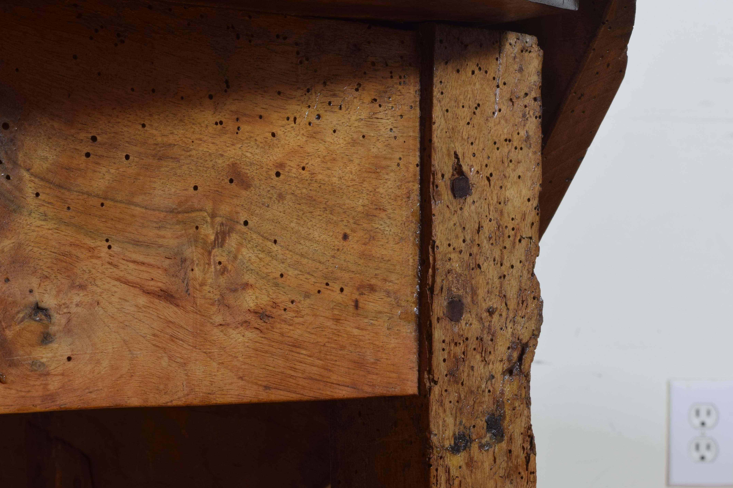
Operator: What's the range from the camera to the outlet cover plate, in centimetres? Number only.
Robot: 135.6
Operator: What's the range from the camera to point 350,243, in centimetres? Number only.
Robot: 75.1
Operator: What's the range from the camera to point 661,96, in centimetres? Number only.
Robot: 135.6
